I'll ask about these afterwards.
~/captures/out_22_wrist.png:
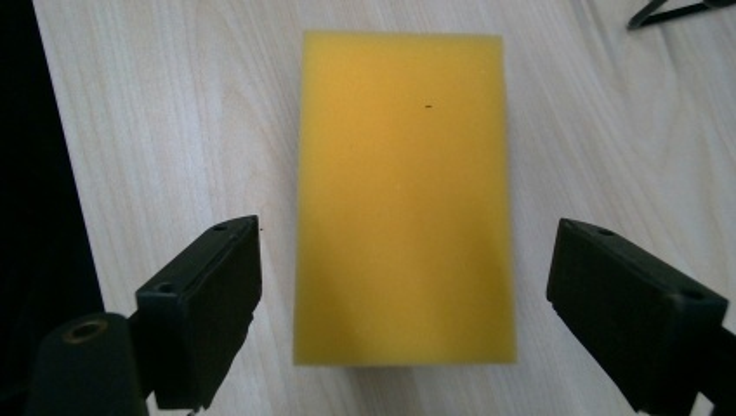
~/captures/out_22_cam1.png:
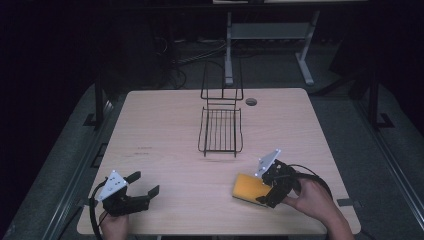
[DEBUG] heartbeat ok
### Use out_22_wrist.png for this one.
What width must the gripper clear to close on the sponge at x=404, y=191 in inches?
about 2.7 inches

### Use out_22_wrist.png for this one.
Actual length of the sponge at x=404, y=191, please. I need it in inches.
about 4.3 inches

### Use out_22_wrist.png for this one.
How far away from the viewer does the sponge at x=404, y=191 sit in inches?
about 4.8 inches

